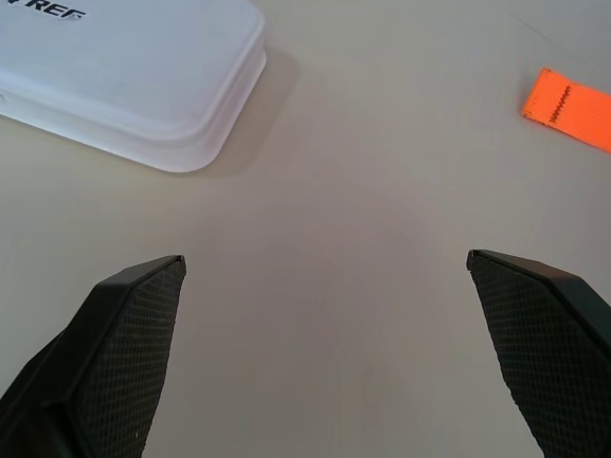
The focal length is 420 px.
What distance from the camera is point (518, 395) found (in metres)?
0.081

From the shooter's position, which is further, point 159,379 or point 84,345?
point 159,379

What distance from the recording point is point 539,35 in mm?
241

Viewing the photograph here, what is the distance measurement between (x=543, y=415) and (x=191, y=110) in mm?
135

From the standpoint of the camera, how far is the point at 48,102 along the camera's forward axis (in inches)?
5.84

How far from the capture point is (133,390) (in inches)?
2.75

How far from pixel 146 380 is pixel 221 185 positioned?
4.19 inches

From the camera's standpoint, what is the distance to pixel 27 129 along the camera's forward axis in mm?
173

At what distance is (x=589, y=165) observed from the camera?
205mm

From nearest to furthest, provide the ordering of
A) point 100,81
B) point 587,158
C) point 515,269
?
point 515,269 → point 100,81 → point 587,158

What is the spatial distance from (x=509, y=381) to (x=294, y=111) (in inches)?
5.83

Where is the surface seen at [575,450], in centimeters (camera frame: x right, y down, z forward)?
(4.2, 3.4, 6.5)

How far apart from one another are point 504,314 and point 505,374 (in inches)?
0.49

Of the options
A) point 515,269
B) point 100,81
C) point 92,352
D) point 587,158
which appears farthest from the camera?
point 587,158

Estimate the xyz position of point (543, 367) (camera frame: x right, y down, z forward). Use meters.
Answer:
(0.041, 0.024, 0.073)

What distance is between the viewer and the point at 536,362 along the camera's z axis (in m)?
0.075

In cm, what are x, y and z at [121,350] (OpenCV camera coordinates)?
(-2.9, 1.9, 6.5)

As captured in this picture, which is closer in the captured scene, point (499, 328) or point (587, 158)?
point (499, 328)

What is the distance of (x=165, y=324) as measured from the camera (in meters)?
0.089

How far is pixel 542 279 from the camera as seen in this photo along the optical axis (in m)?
0.073

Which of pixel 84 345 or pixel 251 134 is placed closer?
pixel 84 345

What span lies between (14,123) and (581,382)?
21.1 cm

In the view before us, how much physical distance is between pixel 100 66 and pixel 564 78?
21.3 centimetres
